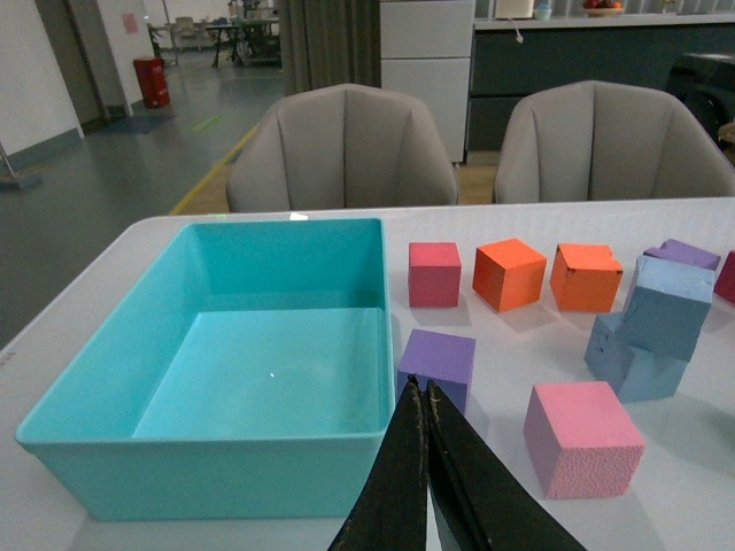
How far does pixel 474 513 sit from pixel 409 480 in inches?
0.42

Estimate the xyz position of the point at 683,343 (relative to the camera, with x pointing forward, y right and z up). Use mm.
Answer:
(370, 258, -50)

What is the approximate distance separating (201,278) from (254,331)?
0.330 feet

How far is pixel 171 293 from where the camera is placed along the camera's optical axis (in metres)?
0.487

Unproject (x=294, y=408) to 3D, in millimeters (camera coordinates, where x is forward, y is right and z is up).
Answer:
(425, -67, -117)

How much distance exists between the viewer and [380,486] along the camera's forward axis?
0.224 ft

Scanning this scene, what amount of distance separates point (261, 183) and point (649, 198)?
2.746 feet

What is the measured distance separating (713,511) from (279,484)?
1.030ft

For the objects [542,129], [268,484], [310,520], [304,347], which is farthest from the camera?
[542,129]

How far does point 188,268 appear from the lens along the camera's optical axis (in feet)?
1.738

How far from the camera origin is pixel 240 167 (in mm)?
954

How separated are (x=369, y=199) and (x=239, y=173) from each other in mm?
282

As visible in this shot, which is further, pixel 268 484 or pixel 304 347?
pixel 304 347

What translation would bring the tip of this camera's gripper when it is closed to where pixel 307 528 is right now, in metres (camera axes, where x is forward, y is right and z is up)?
(0.228, -0.052, -0.157)

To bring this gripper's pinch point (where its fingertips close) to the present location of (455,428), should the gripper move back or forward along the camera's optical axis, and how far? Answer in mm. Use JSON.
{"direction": "back", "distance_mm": 21}

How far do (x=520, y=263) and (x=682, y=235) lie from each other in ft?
1.203

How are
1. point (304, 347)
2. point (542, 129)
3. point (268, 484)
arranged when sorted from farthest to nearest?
1. point (542, 129)
2. point (304, 347)
3. point (268, 484)

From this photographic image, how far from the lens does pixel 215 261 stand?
1.834 feet

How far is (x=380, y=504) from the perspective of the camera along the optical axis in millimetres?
65

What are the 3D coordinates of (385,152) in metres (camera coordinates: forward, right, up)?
(0.978, 0.039, 0.278)

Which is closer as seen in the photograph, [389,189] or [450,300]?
[450,300]

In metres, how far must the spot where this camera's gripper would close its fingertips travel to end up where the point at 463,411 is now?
0.297

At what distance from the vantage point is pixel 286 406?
16.81 inches

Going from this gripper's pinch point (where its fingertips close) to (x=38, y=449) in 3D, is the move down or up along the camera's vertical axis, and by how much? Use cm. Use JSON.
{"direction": "down", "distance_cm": 8.0}

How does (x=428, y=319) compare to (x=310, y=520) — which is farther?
(x=428, y=319)

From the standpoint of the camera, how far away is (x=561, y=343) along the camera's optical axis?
0.495 meters

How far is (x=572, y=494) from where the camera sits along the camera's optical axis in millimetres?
338
